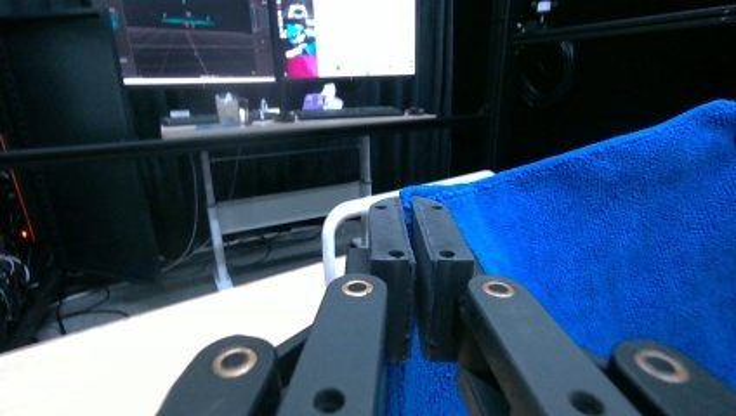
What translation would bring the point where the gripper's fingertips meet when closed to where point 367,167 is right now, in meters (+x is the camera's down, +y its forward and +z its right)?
(-0.203, 1.728, -0.008)

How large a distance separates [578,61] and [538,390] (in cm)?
155.1

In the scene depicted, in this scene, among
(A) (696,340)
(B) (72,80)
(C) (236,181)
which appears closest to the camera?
(A) (696,340)

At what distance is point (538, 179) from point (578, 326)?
0.069 metres

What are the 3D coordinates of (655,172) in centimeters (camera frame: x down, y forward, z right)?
(-1.6, 16.7, 12.9)

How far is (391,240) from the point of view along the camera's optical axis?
3.52 inches

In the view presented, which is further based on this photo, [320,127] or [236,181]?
[236,181]

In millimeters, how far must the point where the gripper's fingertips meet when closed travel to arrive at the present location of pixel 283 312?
372

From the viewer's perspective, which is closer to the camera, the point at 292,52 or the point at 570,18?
the point at 570,18

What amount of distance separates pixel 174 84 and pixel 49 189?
2.325 feet

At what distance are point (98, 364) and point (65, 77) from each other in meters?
1.361

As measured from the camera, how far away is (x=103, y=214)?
143.5 cm

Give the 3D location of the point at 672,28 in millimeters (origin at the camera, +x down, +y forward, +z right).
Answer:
(-479, 998, 819)

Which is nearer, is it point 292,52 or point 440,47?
point 292,52

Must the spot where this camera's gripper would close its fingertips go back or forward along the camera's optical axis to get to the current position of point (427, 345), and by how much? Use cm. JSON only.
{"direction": "back", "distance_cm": 3.0}

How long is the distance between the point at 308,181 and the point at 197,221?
0.625m

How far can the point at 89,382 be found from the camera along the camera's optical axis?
34.7 centimetres

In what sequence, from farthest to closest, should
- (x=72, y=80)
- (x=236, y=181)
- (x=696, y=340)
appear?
(x=236, y=181) > (x=72, y=80) > (x=696, y=340)

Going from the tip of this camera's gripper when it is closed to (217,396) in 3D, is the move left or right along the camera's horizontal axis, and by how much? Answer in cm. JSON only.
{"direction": "left", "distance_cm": 3.0}

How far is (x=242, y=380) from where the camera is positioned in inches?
2.03

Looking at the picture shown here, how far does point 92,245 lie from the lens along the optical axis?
4.959 ft

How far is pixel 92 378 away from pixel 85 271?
1.549 m

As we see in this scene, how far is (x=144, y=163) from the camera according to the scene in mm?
1722

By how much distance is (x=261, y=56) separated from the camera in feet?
5.038

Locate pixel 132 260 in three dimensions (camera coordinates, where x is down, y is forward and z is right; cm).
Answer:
(20.8, 144.6, -90.5)

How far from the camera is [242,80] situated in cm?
151.1

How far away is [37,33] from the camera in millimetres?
1287
